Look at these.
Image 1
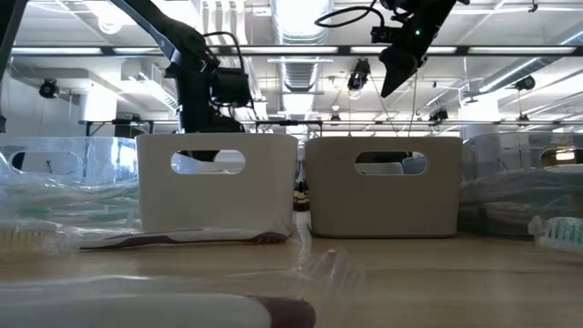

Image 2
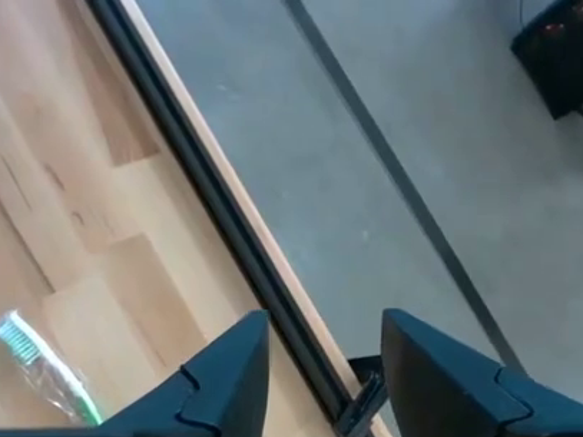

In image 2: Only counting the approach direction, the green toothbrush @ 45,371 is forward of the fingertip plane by 15.5 cm.
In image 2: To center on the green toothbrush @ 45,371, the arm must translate left.
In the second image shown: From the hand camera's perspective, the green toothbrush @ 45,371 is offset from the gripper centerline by 11.9 cm down.
